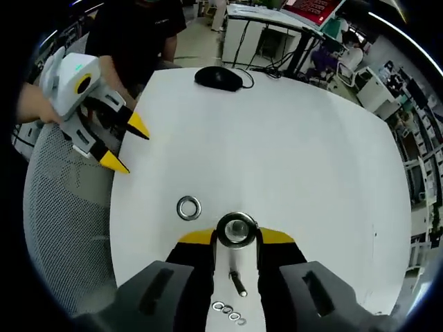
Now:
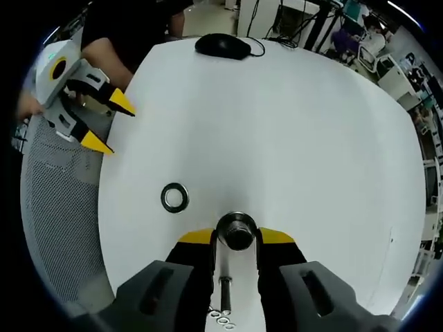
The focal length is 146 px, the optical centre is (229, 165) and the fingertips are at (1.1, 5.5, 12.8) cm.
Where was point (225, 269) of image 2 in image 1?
[234, 265]
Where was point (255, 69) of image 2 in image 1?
[246, 100]
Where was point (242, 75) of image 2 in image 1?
[236, 106]
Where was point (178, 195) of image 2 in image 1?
[192, 206]
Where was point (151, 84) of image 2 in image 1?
[158, 109]
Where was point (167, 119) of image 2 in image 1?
[176, 142]
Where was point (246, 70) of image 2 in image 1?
[239, 102]
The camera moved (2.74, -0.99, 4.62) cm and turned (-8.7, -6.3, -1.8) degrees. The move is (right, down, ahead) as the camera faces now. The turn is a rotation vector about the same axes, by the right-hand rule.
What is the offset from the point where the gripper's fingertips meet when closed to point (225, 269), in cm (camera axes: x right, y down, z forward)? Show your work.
In image 1: (234, 265)
Lens distortion: noticeable, but triangulation still works here
Without the rotation = (234, 265) rotated by (8.7, 6.3, 1.8) degrees = (247, 236)
Parallax in y = 236 - 269 = -33 px
Pixels from centre = 236 - 165 = 71 px
Depth = (focal length * move down - pixels from centre * move ahead) / parallax = (146 * (-0.99) - 71 * 4.62) / (-33) = (-144.54 - 328.02) / (-33) = -472.56 / (-33) = 14.3 cm
Right of the camera: about -0.5 cm
Down from the camera: about 12.5 cm
From the fingertips = (right, down, depth) - fingertips = (-0.5, 12.5, 14.3) - (1.1, 5.5, 12.8) = (-1.6, 7.0, 1.5) cm
Between the fingers? no
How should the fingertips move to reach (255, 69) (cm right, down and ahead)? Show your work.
In image 1: (246, 100)
Lens distortion: too large to triangulate
Depth by eye: about 21.7 cm
Right of the camera: about 4.5 cm
Down from the camera: about -17.1 cm
From the fingertips = (right, down, depth) - fingertips = (4.5, -17.1, 21.7) - (1.1, 5.5, 12.8) = (3.4, -22.6, 8.9) cm
Between the fingers? no
